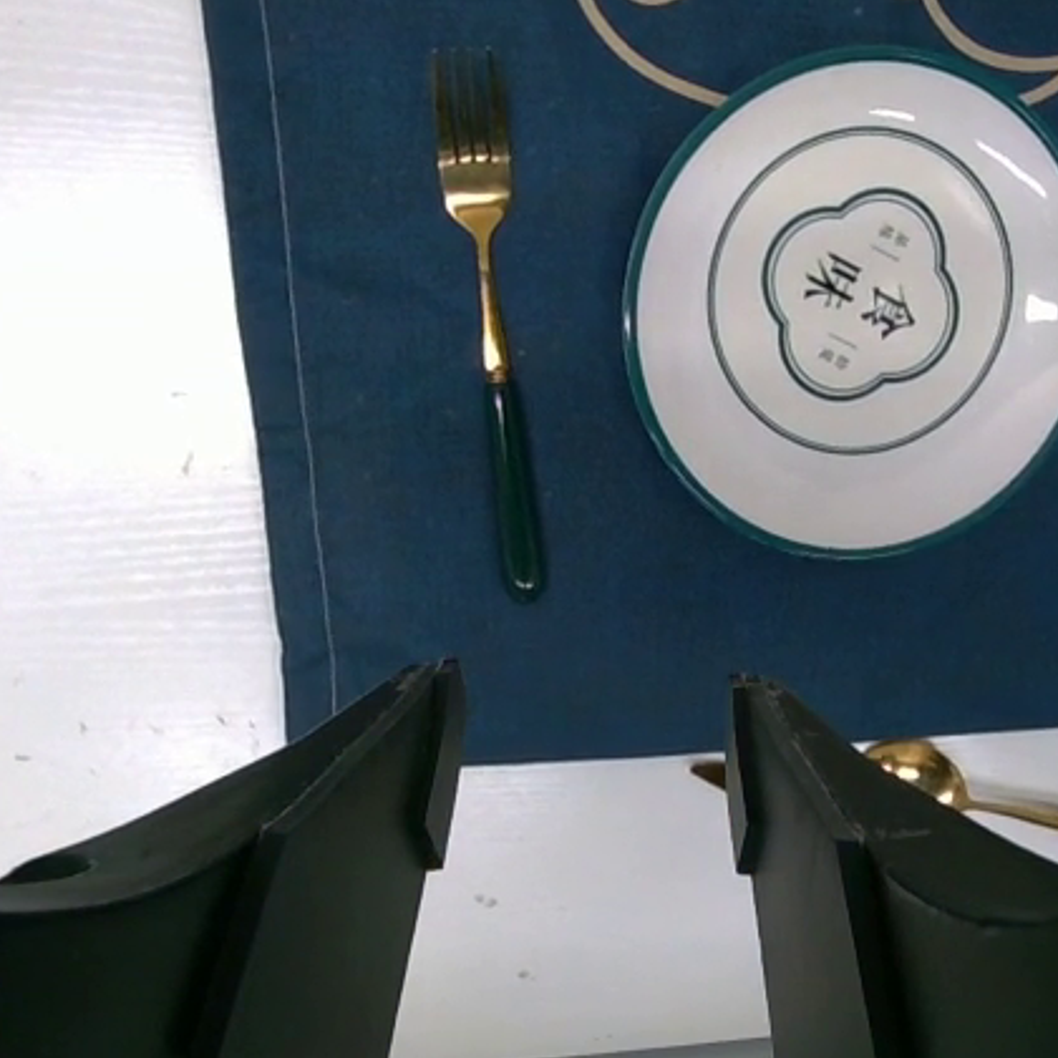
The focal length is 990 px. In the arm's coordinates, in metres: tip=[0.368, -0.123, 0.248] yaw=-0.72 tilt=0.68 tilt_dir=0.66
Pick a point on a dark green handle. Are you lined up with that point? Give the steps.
Dark green handle: at (507, 429)
Where the gripper would land if lowered straight down: (524, 498)
Gap right in the picture ≈ -0.005 m
Gap up in the picture ≈ 0.026 m
Picture right, in the arm's axes = (cos(yaw), sin(yaw)) = (cos(-0.72), sin(-0.72)) = (0.752, -0.659)
Picture up, in the arm's axes = (-sin(yaw), cos(yaw)) = (0.659, 0.752)
Move = gap right × picture right + gap up × picture up = -0.005 × (0.752, -0.659) + 0.026 × (0.659, 0.752) = (0.013, 0.023) m
Target = tip + move = (0.368, -0.123) + (0.013, 0.023) = (0.381, -0.100) m
Distance to move = √(0.013² + 0.023²) = 0.026 m
Lined up (within 0.02 m)? 0.026 ≥ 0.02, so no
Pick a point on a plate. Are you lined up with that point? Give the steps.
Plate: at (860, 308)
Where the gripper would land if lowered straight down: (524, 498)
Gap right in the picture ≈ 0.126 m
Gap up in the picture ≈ 0.070 m
Picture right, in the arm's axes = (cos(yaw), sin(yaw)) = (cos(-0.72), sin(-0.72)) = (0.752, -0.659)
Picture up, in the arm's axes = (-sin(yaw), cos(yaw)) = (0.659, 0.752)
Move = gap right × picture right + gap up × picture up = 0.126 × (0.752, -0.659) + 0.070 × (0.659, 0.752) = (0.141, -0.030) m
Target = tip + move = (0.368, -0.123) + (0.141, -0.030) = (0.509, -0.153) m
Distance to move = √(0.141² + (-0.030)²) = 0.144 m
Lined up (within 0.02 m)? 0.144 ≥ 0.02, so no
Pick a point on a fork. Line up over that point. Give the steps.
Fork: at (467, 94)
Where the gripper would land if lowered straight down: (524, 498)
Gap right in the picture ≈ -0.017 m
Gap up in the picture ≈ 0.139 m
Picture right, in the arm's axes = (cos(yaw), sin(yaw)) = (cos(-0.72), sin(-0.72)) = (0.752, -0.659)
Picture up, in the arm's axes = (-sin(yaw), cos(yaw)) = (0.659, 0.752)
Move = gap right × picture right + gap up × picture up = -0.017 × (0.752, -0.659) + 0.139 × (0.659, 0.752) = (0.079, 0.116) m
Target = tip + move = (0.368, -0.123) + (0.079, 0.116) = (0.447, -0.007) m
Distance to move = √(0.079² + 0.116²) = 0.140 m
Lined up to begin with (within 0.02 m)? 0.140 ≥ 0.02, so no
